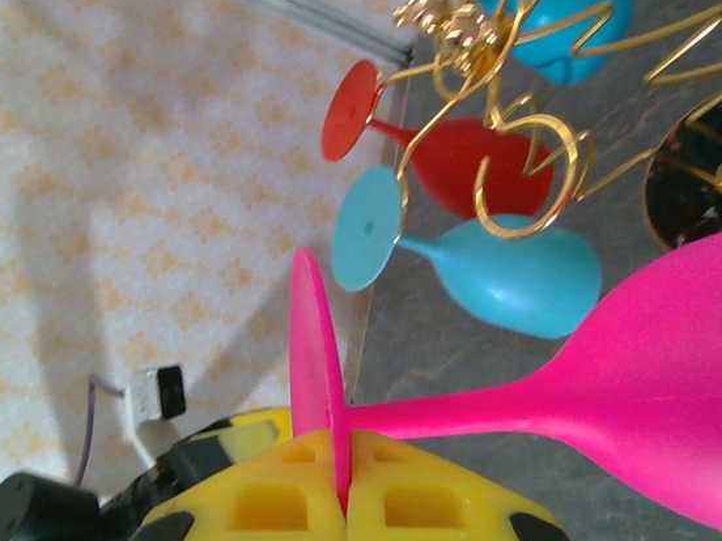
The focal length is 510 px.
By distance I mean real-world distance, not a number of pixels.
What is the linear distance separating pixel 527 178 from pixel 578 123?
0.24 metres

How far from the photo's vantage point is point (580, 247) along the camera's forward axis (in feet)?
1.14

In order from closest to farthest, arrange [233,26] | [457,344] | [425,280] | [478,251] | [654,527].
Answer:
[478,251]
[654,527]
[457,344]
[425,280]
[233,26]

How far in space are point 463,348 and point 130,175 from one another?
0.54 meters

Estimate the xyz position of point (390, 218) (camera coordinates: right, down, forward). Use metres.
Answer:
(0.016, -0.028, 0.281)

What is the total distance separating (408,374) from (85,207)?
527 mm

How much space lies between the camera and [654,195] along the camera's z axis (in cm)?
45.5

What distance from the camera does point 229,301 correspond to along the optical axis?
833mm

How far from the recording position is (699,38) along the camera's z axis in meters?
0.46

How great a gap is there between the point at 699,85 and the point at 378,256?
37.8 centimetres

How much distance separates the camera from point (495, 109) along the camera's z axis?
22.6 centimetres

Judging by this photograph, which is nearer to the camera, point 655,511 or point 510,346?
point 655,511

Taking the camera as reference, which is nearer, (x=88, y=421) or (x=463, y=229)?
(x=463, y=229)

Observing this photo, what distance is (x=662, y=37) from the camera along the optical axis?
497mm

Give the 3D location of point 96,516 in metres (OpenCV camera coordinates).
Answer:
(-0.198, 0.184, 0.377)

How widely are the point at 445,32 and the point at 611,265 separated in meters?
0.34

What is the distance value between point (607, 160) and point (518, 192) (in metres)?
0.20

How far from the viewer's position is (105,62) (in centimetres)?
73.4

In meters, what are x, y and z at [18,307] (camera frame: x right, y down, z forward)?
(-0.469, 0.051, 0.687)

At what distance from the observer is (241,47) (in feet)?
2.74

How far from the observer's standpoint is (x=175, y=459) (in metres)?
0.35

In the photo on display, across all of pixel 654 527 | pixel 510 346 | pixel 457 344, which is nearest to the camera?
pixel 654 527

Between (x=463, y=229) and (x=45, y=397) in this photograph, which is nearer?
(x=463, y=229)
